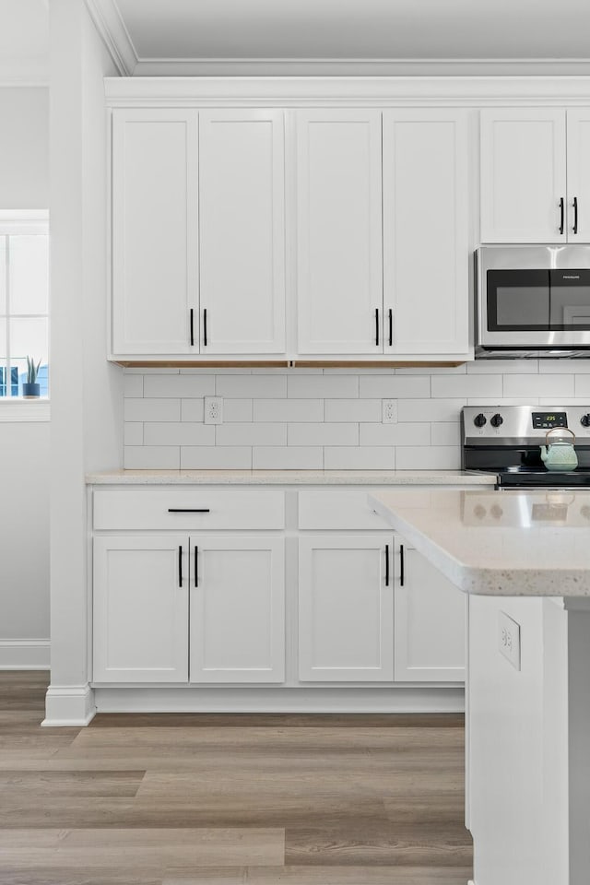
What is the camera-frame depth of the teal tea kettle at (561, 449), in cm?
305.1
